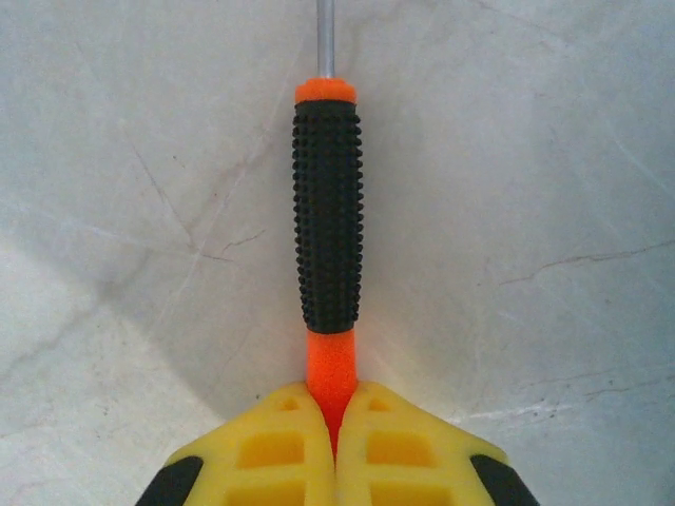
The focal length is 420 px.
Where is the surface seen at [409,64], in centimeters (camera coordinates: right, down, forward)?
(1.5, -3.6, 7.9)

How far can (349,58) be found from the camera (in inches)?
3.10

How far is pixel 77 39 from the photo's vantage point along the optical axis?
0.080 m

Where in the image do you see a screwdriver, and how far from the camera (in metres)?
(328, 222), 0.076 metres

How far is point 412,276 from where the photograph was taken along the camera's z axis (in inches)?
3.46

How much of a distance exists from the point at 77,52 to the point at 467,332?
98 mm

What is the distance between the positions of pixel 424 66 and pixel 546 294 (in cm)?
5.3

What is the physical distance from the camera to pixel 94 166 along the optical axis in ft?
0.280

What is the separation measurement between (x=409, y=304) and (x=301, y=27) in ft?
0.195

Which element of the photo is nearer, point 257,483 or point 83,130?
point 257,483

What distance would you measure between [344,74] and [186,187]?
0.039 m

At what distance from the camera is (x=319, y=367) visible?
0.085 metres

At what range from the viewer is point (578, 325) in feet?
0.291

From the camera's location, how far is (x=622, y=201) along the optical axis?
0.271ft

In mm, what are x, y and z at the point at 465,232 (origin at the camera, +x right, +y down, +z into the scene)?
(28, -5, 85)

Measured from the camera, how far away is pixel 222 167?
0.277 feet

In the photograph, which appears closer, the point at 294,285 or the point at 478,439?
the point at 478,439
